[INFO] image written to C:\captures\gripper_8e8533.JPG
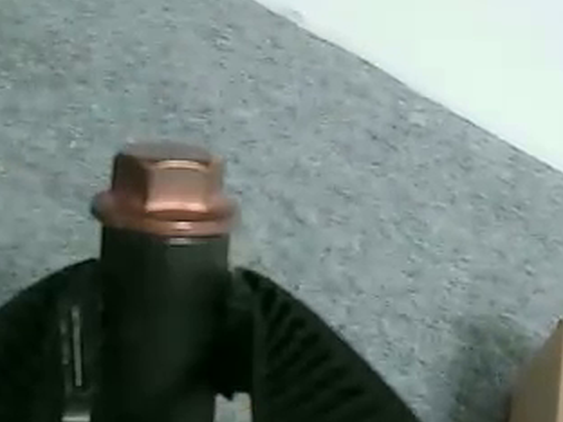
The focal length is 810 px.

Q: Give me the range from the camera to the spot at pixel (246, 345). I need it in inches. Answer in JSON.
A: {"value_in": 4.4}
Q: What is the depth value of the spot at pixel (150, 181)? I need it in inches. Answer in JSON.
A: {"value_in": 4.2}
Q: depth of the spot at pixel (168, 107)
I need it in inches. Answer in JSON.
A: {"value_in": 14.7}
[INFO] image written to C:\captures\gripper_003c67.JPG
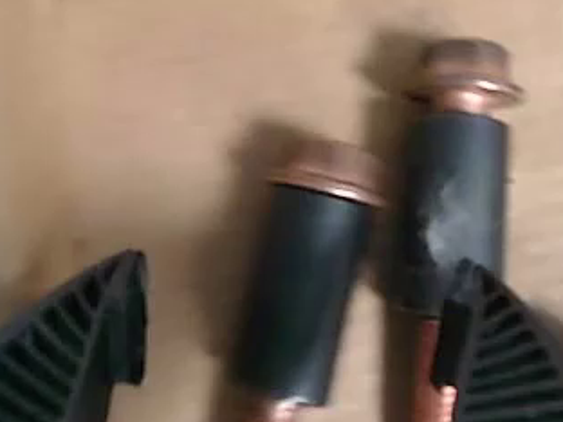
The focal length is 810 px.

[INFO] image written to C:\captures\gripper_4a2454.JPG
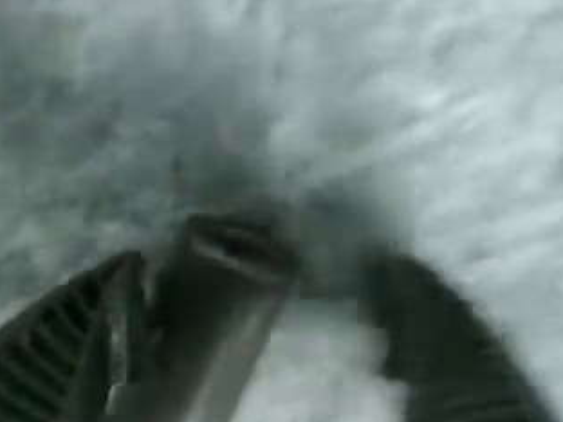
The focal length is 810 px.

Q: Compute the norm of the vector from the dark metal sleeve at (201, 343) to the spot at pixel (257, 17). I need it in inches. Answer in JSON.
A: {"value_in": 1.8}
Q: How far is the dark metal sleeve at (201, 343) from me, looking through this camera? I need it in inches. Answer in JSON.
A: {"value_in": 4.4}
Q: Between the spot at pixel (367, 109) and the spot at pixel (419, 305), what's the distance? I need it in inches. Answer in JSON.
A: {"value_in": 1.1}
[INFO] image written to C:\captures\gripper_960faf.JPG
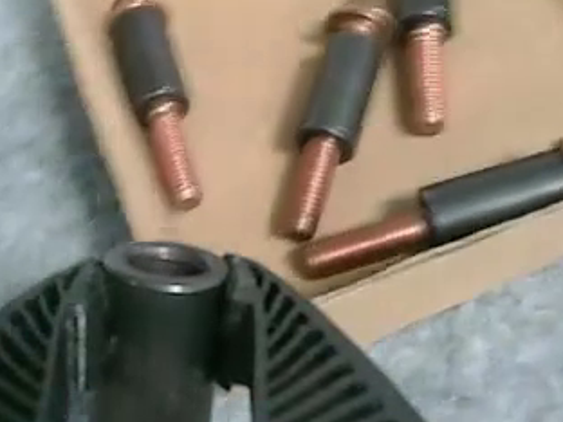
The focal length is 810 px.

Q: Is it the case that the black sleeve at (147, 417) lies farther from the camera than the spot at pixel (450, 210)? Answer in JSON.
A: {"value": false}
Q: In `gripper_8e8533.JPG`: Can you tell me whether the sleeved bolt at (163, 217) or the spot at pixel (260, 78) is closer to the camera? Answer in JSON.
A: {"value": "sleeved bolt at (163, 217)"}
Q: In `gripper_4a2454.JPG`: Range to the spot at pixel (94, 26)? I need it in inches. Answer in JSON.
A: {"value_in": 4.5}
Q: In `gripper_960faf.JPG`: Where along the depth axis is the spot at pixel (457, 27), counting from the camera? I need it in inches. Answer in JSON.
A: {"value_in": 9.5}
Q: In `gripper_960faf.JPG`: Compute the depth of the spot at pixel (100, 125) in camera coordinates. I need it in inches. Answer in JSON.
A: {"value_in": 7.6}
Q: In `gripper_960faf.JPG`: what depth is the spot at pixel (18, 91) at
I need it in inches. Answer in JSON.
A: {"value_in": 10.1}
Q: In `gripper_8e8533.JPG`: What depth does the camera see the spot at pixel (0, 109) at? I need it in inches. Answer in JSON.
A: {"value_in": 12.9}
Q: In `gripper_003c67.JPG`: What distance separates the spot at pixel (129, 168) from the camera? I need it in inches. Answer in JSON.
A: {"value_in": 6.1}
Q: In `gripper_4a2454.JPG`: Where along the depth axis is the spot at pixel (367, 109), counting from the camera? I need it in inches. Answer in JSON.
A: {"value_in": 4.5}
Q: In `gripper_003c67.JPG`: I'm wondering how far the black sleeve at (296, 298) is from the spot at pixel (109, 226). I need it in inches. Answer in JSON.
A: {"value_in": 1.5}
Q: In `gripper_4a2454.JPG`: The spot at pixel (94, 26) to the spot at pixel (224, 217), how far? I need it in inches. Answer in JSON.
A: {"value_in": 1.3}
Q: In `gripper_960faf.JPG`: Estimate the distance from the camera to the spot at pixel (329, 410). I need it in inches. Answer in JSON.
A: {"value_in": 3.8}
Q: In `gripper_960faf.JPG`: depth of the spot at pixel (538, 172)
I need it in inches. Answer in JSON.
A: {"value_in": 7.7}
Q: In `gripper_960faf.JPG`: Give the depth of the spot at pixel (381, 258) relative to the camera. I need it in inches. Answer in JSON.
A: {"value_in": 8.1}
